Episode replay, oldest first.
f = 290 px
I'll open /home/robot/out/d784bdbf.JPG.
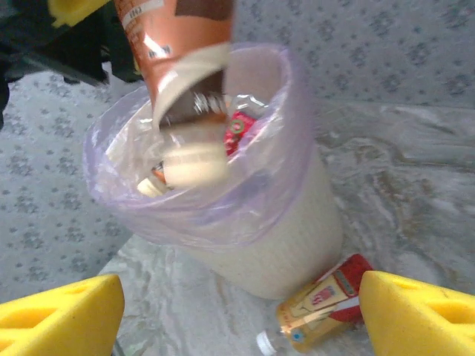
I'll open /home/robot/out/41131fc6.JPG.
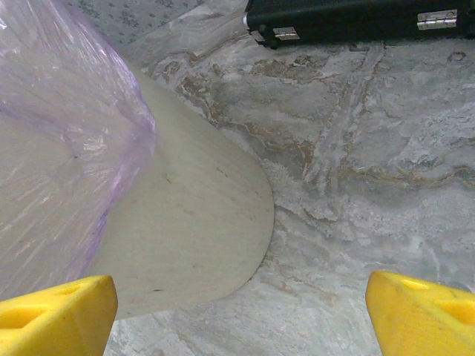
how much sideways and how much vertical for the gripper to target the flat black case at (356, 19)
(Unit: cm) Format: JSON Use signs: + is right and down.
{"right_cm": 13.0, "down_cm": -9.6}

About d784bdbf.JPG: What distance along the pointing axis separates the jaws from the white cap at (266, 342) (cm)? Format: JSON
{"answer_cm": 18.3}

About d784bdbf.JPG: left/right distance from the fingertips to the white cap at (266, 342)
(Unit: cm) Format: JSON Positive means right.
{"right_cm": 3.6}

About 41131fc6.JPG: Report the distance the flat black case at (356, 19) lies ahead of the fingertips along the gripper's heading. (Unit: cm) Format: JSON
{"answer_cm": 29.1}

